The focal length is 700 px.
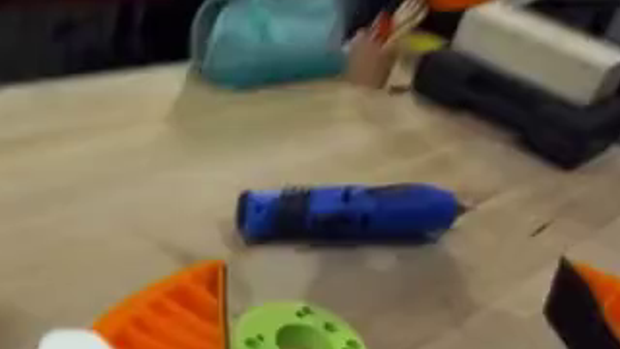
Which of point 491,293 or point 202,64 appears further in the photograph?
point 202,64

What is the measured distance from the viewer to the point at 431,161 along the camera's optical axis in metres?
0.649

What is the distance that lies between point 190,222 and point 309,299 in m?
0.107

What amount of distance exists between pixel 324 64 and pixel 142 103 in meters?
0.217

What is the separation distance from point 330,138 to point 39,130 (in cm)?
25.6

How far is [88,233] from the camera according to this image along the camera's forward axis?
46.1 centimetres

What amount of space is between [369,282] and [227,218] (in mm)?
113

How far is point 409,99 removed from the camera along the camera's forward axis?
2.514 feet

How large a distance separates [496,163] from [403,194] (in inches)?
7.55

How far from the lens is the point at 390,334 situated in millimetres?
433

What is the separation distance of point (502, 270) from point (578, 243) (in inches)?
3.49

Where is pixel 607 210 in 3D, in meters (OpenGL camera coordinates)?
(0.247, -0.032, -0.627)

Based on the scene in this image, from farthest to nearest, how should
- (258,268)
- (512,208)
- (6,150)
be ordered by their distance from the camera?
(512,208)
(6,150)
(258,268)

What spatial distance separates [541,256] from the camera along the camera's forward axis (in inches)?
21.46

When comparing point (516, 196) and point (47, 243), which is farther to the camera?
point (516, 196)

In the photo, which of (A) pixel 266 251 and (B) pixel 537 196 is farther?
(B) pixel 537 196

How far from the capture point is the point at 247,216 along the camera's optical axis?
1.558 ft

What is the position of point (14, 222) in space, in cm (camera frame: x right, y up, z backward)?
(-19.9, -3.1, -45.6)

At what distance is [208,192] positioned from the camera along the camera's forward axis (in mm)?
534

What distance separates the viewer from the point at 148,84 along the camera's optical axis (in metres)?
0.687

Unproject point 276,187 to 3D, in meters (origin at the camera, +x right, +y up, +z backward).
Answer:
(-0.028, -0.010, -0.562)

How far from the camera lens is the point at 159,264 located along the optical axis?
0.446 meters

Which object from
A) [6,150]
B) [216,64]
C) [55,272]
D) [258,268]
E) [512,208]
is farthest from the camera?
[216,64]
